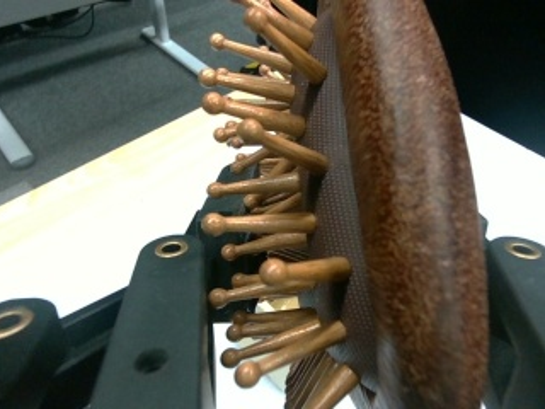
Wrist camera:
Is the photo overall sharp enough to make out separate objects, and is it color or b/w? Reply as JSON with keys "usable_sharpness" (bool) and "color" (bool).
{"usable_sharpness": true, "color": true}
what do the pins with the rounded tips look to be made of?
Wood
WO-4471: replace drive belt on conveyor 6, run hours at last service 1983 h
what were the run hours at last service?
1983 h
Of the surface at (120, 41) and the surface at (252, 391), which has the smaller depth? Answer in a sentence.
Measured from the camera, the closer of the surface at (120, 41) and the surface at (252, 391) is the surface at (252, 391).
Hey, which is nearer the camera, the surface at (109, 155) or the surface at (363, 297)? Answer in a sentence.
In the depth comparison of the surface at (109, 155) and the surface at (363, 297), the closer one is the surface at (363, 297).
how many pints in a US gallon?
8 pints
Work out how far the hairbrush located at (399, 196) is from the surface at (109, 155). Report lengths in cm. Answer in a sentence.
Between the hairbrush located at (399, 196) and the surface at (109, 155), the distance is 42.7 cm.
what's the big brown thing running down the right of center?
A hairbrush
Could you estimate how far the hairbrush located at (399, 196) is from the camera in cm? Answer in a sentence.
The distance between the lens and the hairbrush located at (399, 196) is 5.5 cm.
